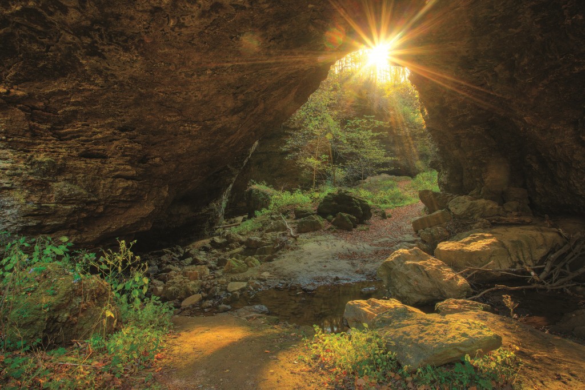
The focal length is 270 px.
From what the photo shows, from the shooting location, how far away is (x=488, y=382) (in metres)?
2.98

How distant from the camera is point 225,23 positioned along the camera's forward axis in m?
5.48

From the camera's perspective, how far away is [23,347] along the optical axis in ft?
10.7

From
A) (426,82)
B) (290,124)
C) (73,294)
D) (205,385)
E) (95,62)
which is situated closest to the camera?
(205,385)

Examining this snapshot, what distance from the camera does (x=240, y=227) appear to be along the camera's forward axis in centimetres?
1578

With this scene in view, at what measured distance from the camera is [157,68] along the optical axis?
5996 millimetres

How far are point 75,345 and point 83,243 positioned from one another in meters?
4.07

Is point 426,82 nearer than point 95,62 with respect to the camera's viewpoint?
No

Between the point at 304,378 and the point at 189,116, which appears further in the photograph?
the point at 189,116

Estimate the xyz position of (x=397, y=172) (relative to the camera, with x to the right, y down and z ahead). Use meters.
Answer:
(10.86, -2.28, 28.34)

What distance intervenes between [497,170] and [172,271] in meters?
13.0

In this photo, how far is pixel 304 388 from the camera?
3.29 metres

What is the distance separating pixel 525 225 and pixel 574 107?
12.2 feet

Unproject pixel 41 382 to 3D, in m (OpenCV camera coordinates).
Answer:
(-2.55, 1.91, 2.78)

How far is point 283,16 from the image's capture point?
231 inches

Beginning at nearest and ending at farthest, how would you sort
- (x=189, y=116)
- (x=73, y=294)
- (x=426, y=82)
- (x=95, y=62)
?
(x=73, y=294)
(x=95, y=62)
(x=189, y=116)
(x=426, y=82)

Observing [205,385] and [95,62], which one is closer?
[205,385]

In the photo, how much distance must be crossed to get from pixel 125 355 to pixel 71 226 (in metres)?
4.62

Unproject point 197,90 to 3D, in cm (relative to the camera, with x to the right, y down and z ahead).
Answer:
(-236, -260, 683)

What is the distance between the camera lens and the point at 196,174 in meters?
10.1

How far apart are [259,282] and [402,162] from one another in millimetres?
24347

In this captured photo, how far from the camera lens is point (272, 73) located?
7.50 meters

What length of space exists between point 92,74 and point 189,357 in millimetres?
5867
